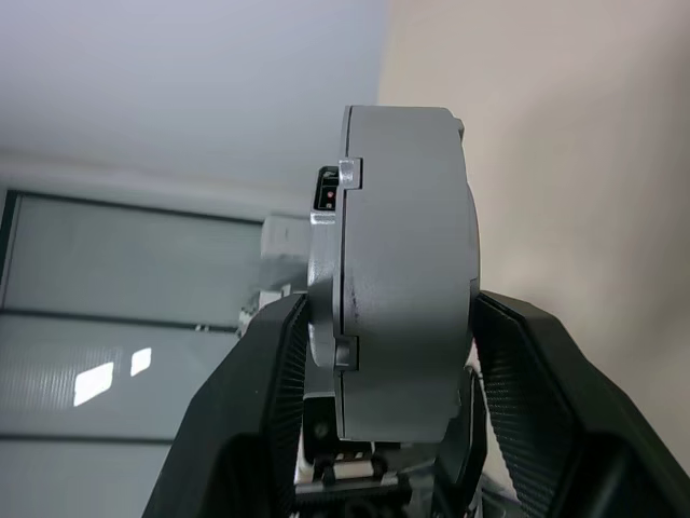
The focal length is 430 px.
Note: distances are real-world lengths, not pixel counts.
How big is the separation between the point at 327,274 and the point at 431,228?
25mm

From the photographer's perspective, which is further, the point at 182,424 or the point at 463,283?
the point at 463,283

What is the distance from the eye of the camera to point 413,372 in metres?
0.091

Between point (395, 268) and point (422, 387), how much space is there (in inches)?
1.09

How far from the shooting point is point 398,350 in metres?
0.089

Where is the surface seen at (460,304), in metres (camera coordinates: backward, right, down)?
(-0.087, 0.025, 0.009)

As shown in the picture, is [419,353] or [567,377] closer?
[567,377]

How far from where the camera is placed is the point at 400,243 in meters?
0.090

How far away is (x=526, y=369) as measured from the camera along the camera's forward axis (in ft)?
0.236

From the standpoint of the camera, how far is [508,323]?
0.078m

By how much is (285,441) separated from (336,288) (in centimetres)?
3.1

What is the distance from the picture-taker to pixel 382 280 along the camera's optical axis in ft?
0.289

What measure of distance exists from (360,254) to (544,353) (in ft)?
0.128

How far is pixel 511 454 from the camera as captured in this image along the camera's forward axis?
0.079 m

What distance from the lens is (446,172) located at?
0.099 metres

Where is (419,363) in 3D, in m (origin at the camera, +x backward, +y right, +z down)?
(-0.090, 0.017, 0.022)

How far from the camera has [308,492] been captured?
0.163 metres

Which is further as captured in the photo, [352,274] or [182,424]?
[352,274]

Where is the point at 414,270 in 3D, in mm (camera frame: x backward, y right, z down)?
(-88, 15, 2)

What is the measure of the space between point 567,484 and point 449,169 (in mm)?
66

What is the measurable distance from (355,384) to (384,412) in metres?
0.012
